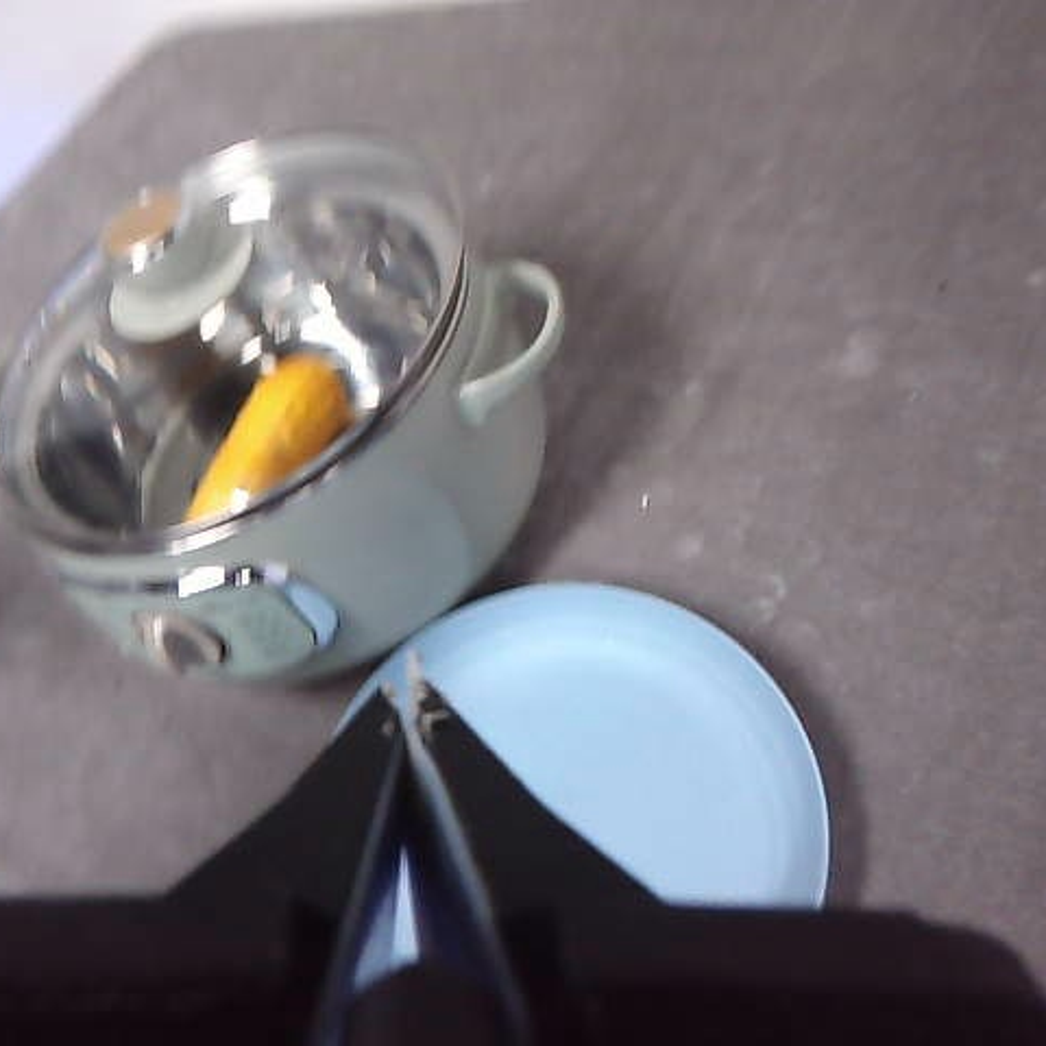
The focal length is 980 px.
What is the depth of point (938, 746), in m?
0.361
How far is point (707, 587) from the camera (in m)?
0.430
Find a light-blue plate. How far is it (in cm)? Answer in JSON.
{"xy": [624, 709], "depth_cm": 40.7}
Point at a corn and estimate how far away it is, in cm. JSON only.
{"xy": [295, 412], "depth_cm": 46.6}
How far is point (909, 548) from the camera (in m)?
0.408
